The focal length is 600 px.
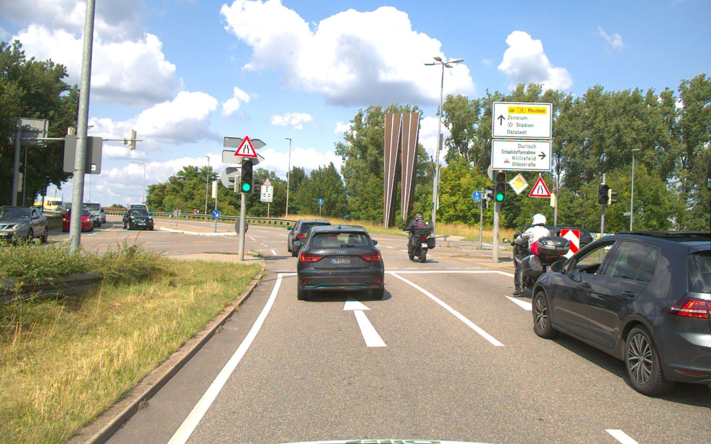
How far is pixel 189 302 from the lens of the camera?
9673 millimetres

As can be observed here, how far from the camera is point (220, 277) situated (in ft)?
46.3

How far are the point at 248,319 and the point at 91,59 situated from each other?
4.92 meters

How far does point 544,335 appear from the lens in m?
8.19

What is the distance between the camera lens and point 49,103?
139 ft

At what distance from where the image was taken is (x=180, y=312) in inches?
338

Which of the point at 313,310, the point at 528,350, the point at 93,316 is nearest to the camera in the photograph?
the point at 528,350

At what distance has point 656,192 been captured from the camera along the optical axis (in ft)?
262

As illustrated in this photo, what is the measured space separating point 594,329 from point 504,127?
16.9 metres

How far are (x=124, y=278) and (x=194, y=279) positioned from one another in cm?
242

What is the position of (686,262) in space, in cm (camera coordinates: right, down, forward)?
(294, 38, 540)

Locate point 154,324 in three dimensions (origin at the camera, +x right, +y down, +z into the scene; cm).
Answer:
(-265, 130, 767)

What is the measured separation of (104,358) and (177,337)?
1291 millimetres

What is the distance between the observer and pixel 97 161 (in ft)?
32.8

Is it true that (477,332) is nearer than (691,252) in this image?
No

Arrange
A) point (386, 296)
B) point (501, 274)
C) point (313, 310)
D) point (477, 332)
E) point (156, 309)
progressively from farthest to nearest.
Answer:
point (501, 274), point (386, 296), point (313, 310), point (156, 309), point (477, 332)

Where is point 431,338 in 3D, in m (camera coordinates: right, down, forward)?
(0.93, 1.51, 7.90)

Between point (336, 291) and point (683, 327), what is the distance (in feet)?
22.4

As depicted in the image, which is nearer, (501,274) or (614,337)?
(614,337)

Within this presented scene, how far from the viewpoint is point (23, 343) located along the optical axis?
587cm

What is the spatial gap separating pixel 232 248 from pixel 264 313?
1853cm

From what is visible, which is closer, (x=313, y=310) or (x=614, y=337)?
(x=614, y=337)

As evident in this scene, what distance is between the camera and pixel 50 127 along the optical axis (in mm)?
41920
